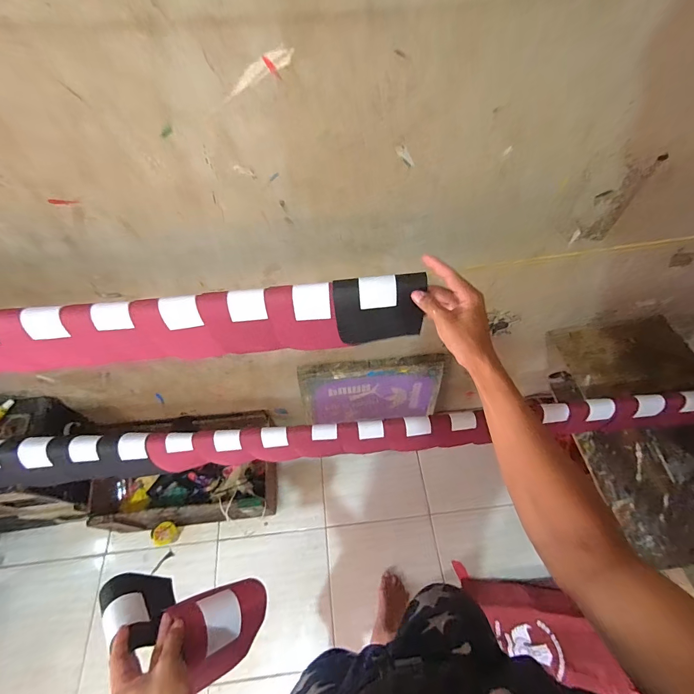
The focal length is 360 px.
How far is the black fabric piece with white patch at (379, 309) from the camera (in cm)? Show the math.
Edges: (331, 287), (427, 287)
Real size ≈ 14.0 cm
Size in the image = 427 - 331 = 96 px
Distance = focal length * real size / size in the image = 360 * 14.0 / 96 = 52.5 cm
